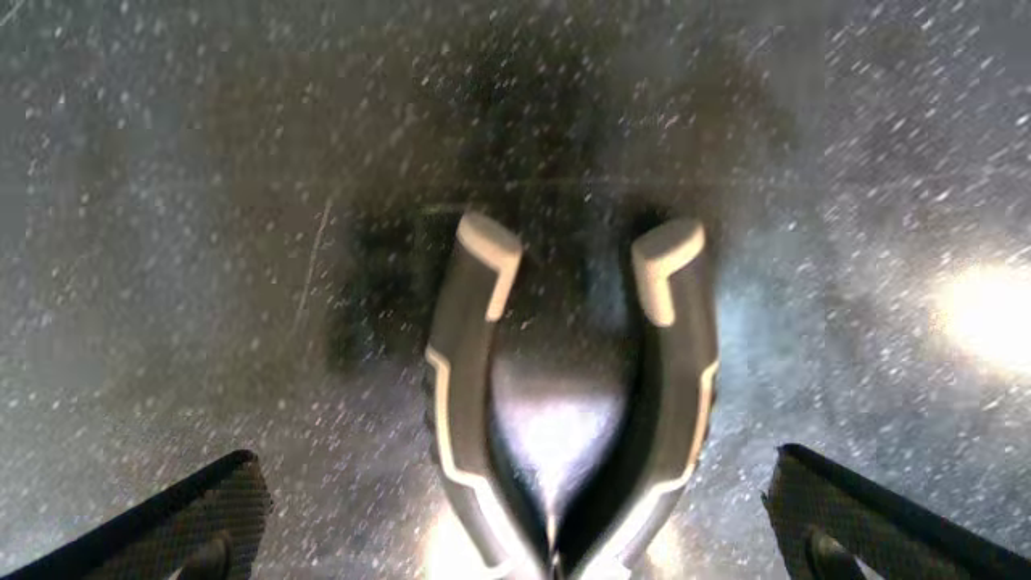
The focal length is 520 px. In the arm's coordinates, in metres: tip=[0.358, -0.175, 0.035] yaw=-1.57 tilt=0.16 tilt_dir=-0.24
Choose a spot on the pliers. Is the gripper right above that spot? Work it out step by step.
Pliers: at (456, 387)
Going straight down, the gripper lands at: (505, 423)
Error right in the image ≈ -0.009 m
Error up in the image ≈ 0.015 m
Image right, in the arm's axes = (cos(yaw), sin(yaw)) = (cos(-1.57), sin(-1.57)) = (0.001, -1.000)
Image up, in the arm's axes = (-sin(yaw), cos(yaw)) = (1.000, 0.001)
Move = error right × image right + error up × image up = -0.009 × (0.001, -1.000) + 0.015 × (1.000, 0.001) = (0.015, 0.009) m
Goal = tip + move = (0.358, -0.175) + (0.015, 0.009) = (0.373, -0.166) m
Distance to move = √(0.015² + 0.009²) = 0.017 m
Lined up (within 0.02 m)? 0.017 < 0.02, so yes
